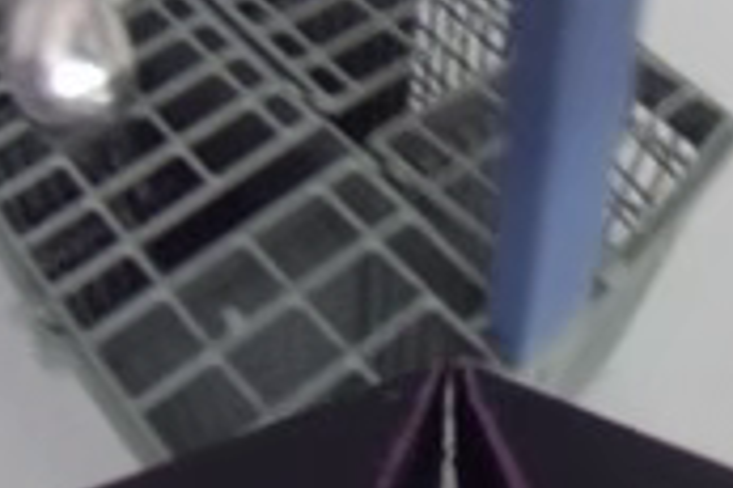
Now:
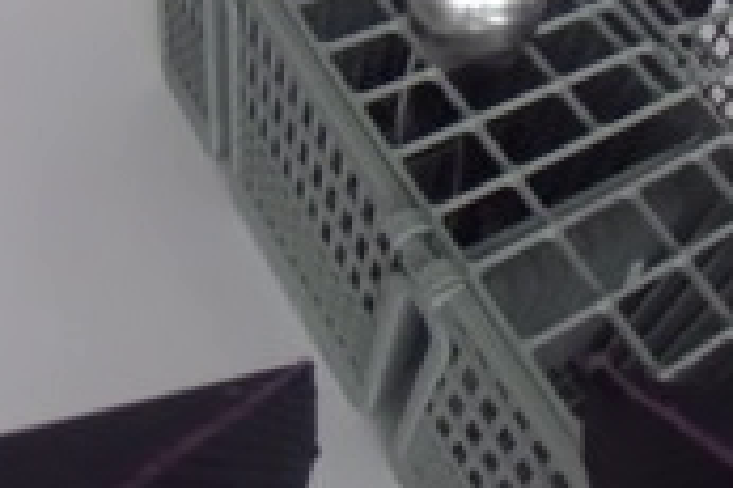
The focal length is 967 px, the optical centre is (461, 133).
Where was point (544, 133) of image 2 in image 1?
[172, 183]
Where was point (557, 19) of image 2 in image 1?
[179, 80]
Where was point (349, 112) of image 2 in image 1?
out of view
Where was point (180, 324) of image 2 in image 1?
out of view
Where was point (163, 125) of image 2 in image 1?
out of view
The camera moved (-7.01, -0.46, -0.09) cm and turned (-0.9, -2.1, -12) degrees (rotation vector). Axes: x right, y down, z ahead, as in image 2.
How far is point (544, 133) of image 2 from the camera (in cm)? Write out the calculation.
In image 1: (172, 183)
Lens distortion: too large to triangulate
Depth ≈ 19.6 cm
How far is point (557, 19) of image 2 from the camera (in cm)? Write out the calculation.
In image 1: (179, 80)
Lens distortion: too large to triangulate
Depth ≈ 20.9 cm
